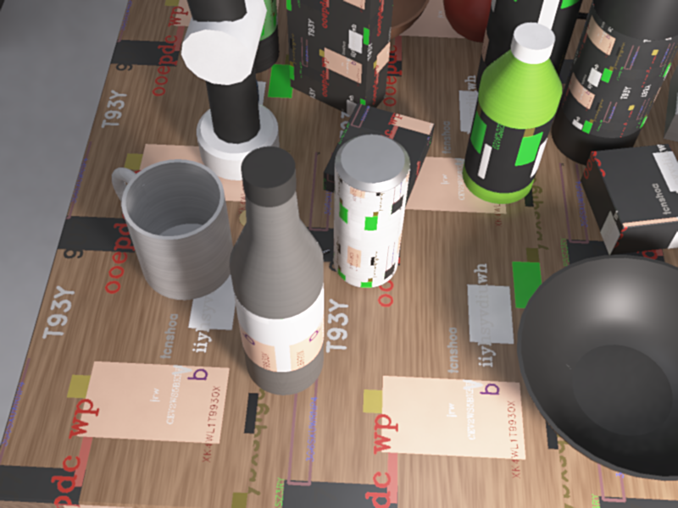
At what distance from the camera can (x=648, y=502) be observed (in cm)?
59.3

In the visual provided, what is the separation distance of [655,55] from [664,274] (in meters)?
0.171

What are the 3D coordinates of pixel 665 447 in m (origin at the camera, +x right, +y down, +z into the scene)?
(0.235, 0.139, 0.607)

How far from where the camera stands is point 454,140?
2.564ft

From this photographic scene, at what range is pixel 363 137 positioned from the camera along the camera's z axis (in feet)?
1.980

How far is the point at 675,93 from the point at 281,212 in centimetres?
47.9

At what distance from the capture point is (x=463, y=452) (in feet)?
2.008

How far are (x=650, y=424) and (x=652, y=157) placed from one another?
9.21 inches

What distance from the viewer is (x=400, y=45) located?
0.853 meters

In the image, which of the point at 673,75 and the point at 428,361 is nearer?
the point at 428,361

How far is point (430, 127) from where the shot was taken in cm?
75.6

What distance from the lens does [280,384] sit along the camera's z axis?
0.620 metres

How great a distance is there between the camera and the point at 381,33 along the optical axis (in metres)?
0.727

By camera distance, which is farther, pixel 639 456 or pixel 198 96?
pixel 198 96

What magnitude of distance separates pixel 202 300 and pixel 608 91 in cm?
37.4

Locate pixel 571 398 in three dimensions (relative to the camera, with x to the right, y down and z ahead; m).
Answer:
(0.175, 0.108, 0.632)

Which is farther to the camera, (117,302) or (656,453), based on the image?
(117,302)
